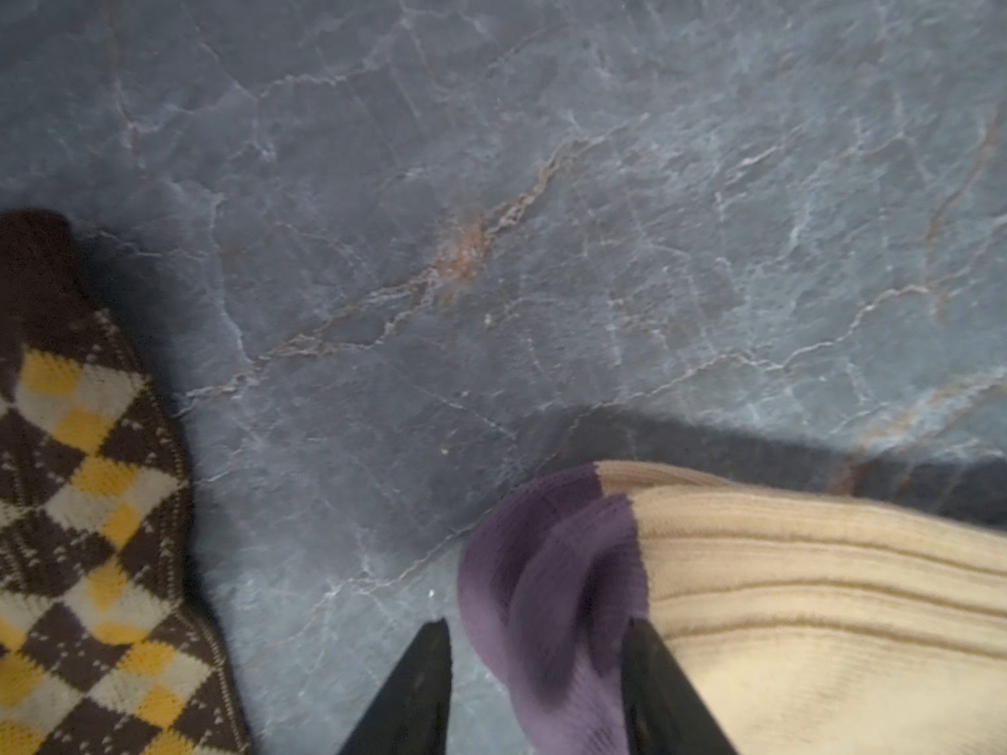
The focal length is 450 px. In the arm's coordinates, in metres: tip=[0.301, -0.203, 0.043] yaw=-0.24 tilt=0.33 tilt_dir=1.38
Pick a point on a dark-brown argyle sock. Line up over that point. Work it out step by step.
Dark-brown argyle sock: pixel (78, 681)
Spot straight below the gripper: (528, 573)
Offset right in the image ≈ -0.127 m
Offset up in the image ≈ -0.030 m
Image right, in the arm's axes = (cos(yaw), sin(yaw)) = (cos(-0.24), sin(-0.24)) = (0.971, -0.238)
Image up, in the arm's axes = (-sin(yaw), cos(yaw)) = (0.238, 0.971)
Move = offset right * image right + offset up * image up = -0.127 * (0.971, -0.238) + (-0.030) * (0.238, 0.971) = (-0.130, 0.001) m
Target = tip + move = (0.301, -0.203) + (-0.130, 0.001) = (0.171, -0.202) m
Distance to move = sqrt((-0.130)^2 + 0.001^2) = 0.130 m
Lined up to begin with (within 0.02 m)? 0.130 >= 0.02, so no
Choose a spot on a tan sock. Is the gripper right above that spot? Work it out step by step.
Tan sock: pixel (914, 651)
Spot straight below the gripper: (528, 573)
Offset right in the image ≈ 0.098 m
Offset up in the image ≈ -0.013 m
Image right, in the arm's axes = (cos(yaw), sin(yaw)) = (cos(-0.24), sin(-0.24)) = (0.971, -0.238)
Image up, in the arm's axes = (-sin(yaw), cos(yaw)) = (0.238, 0.971)
Move = offset right * image right + offset up * image up = 0.098 * (0.971, -0.238) + (-0.013) * (0.238, 0.971) = (0.092, -0.036) m
Target = tip + move = (0.301, -0.203) + (0.092, -0.036) = (0.393, -0.239) m
Distance to move = sqrt(0.092^2 + (-0.036)^2) = 0.099 m
Lined up (within 0.02 m)? 0.099 >= 0.02, so no
